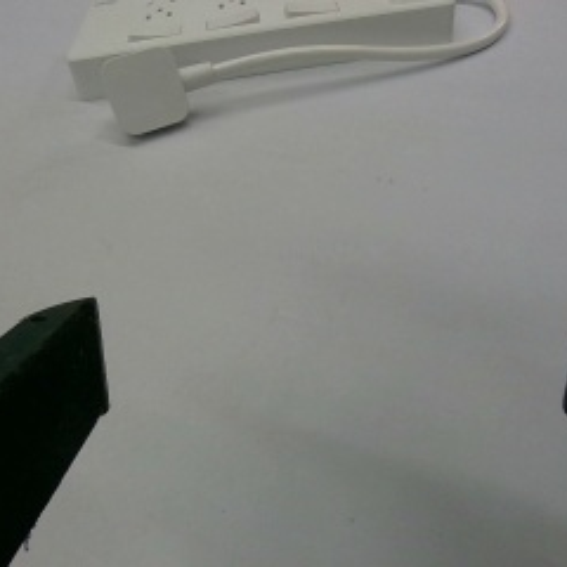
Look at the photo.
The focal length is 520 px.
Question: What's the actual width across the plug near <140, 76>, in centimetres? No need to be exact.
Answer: 3 centimetres

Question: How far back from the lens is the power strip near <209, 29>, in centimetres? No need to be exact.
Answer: 28 centimetres

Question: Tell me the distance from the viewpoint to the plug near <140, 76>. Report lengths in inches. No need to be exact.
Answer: 10 inches

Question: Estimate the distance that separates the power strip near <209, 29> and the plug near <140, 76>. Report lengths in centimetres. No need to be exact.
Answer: 6 centimetres

